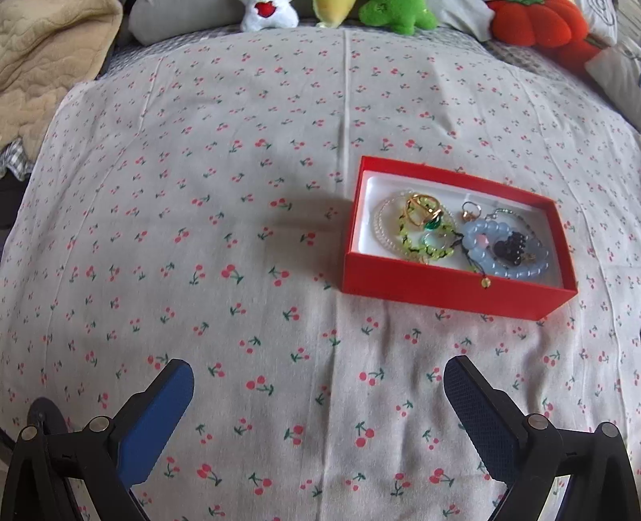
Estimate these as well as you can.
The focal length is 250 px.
1. Is the spot at <215, 253> nearer the camera than the spot at <502, 404> is?
no
2. Please report the distance between the lens and the spot at <377, 471>. Reply in plain English.
The spot at <377, 471> sits about 16.1 cm away.
3. How far into the scene is the spot at <138, 248>, counting from the camera? Reply in plain English.
Roughly 23.7 cm from the viewpoint.
4. Which is at less depth: the spot at <176, 459> or the spot at <441, 182>? Reply in plain English.
Looks like the spot at <176, 459>.
5. distance the spot at <390, 355> and the spot at <441, 182>
Reply in plain English.
~14.2 cm
6. From this vantage point, how far off is the spot at <390, 355>? Reply in plain English.
Roughly 20.3 cm from the viewpoint.
